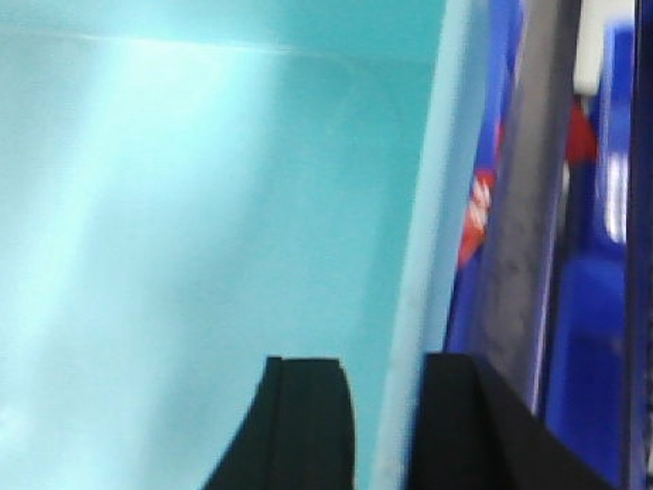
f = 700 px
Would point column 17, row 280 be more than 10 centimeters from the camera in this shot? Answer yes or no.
yes

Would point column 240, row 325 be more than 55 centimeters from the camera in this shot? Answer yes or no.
no

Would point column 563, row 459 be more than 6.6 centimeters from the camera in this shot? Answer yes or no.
yes

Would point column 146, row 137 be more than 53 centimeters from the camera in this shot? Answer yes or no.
no

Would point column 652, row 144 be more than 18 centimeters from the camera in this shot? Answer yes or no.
yes

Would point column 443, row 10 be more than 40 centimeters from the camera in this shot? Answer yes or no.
no

